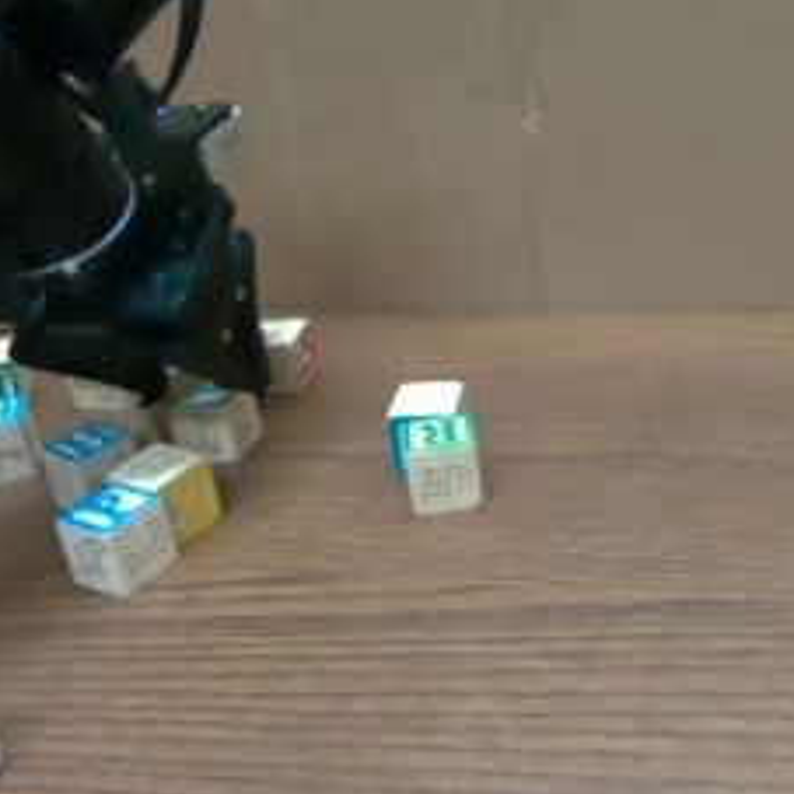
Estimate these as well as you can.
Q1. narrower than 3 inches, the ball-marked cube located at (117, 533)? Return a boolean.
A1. true

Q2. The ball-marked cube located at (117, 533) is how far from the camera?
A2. roughly 43.0 centimetres

